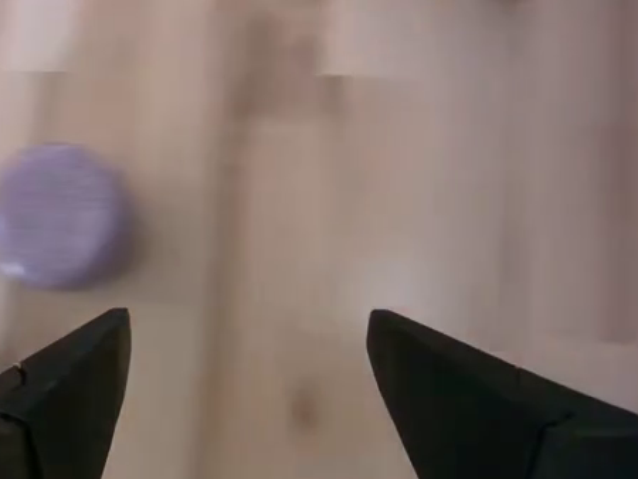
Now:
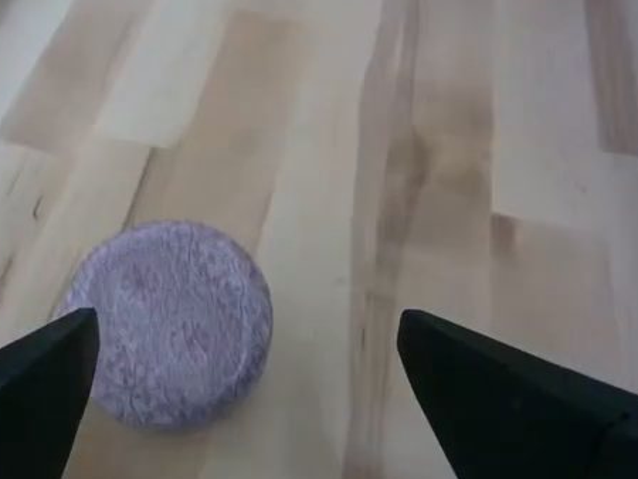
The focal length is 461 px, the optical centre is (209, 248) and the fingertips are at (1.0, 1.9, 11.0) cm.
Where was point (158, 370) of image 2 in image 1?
[41, 252]
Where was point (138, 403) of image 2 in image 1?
[30, 273]
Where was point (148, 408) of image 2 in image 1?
[37, 276]
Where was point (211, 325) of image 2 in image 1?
[74, 217]
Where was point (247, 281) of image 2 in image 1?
[95, 180]
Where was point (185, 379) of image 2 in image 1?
[59, 255]
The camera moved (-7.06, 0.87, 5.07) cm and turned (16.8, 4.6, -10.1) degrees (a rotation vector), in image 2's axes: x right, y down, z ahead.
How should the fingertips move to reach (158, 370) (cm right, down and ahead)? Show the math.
Same point in image 1: (41, 252)
Lens distortion: small
With the camera's turn undone = (41, 252) rotated by (-16.8, -4.6, 10.1) degrees = (-20, 357)
Parallax in x = -20 - 158 = -178 px
Pixels from centre = -20 - 209 = -229 px
Depth = (focal length × move right - pixels from centre × move ahead) / parallax = (461 × (-7.06) - (-229) × 5.07) / (-178) = (-3254.66 - (-1161.03)) / (-178) = -2093.63 / (-178) = 11.8 cm
Right of the camera = (x - centre x) × depth / focal length = (158 - 209) × 11.8 / 461 = -1.3 cm
Down from the camera = (y - centre y) × depth / focal length = (370 - 248) × 11.8 / 461 = 3.1 cm
From the fingertips = (right, down, depth) - fingertips = (-1.3, 3.1, 11.8) - (1.0, 1.9, 11.0) = (-2.3, 1.2, 0.8) cm
If I closed now, would that point be between the fingertips? maybe
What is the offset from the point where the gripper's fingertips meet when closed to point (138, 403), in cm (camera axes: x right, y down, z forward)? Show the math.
Same point in image 1: (30, 273)
Lens distortion: small
With the camera's turn undone = (30, 273) rotated by (-16.8, -4.6, 10.1) degrees = (-39, 378)
Parallax in x = -39 - 138 = -177 px
Pixels from centre = -39 - 209 = -248 px
Depth = (focal length × move right - pixels from centre × move ahead) / parallax = (461 × (-7.06) - (-248) × 5.07) / (-177) = (-3254.66 - (-1257.36)) / (-177) = -1997.3 / (-177) = 11.3 cm
Right of the camera = (x - centre x) × depth / focal length = (138 - 209) × 11.3 / 461 = -1.7 cm
Down from the camera = (y - centre y) × depth / focal length = (403 - 248) × 11.3 / 461 = 3.8 cm
From the fingertips = (right, down, depth) - fingertips = (-1.7, 3.8, 11.3) - (1.0, 1.9, 11.0) = (-2.7, 1.9, 0.3) cm
If I closed now, would that point be between the fingertips? no
